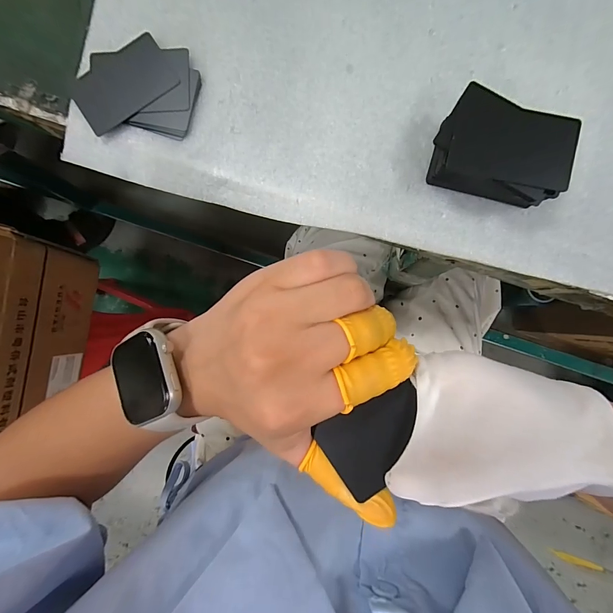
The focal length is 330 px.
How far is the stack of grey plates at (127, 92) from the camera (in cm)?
28.0
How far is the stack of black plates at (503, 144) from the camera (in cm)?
25.3
